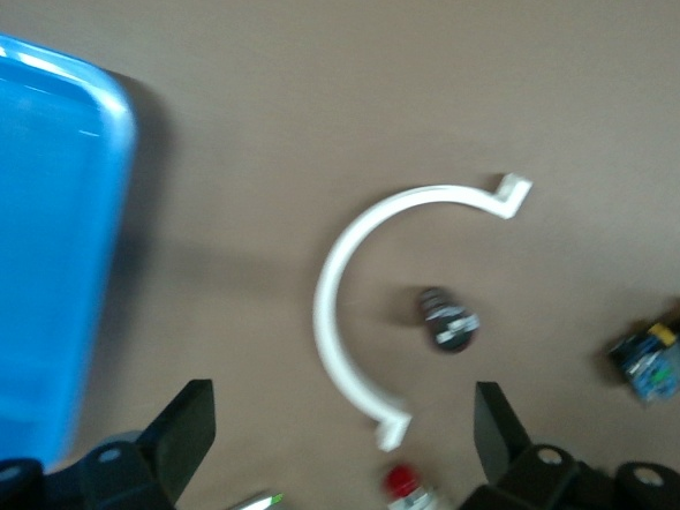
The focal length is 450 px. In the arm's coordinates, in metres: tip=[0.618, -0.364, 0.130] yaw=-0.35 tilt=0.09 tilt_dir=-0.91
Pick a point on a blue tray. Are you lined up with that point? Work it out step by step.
Blue tray: at (65, 114)
Spot straight below the gripper: (342, 303)
Gap right in the image ≈ -0.166 m
Gap up in the image ≈ 0.125 m
Image right, in the arm's axes = (cos(yaw), sin(yaw)) = (cos(-0.35), sin(-0.35)) = (0.939, -0.343)
Image up, in the arm's axes = (-sin(yaw), cos(yaw)) = (0.343, 0.939)
Move = gap right × image right + gap up × image up = -0.166 × (0.939, -0.343) + 0.125 × (0.343, 0.939) = (-0.113, 0.174) m
Target = tip + move = (0.618, -0.364) + (-0.113, 0.174) = (0.505, -0.190) m
Length of the move = √((-0.113)² + 0.174²) = 0.207 m
Lined up (within 0.02 m)? 0.207 ≥ 0.02, so no
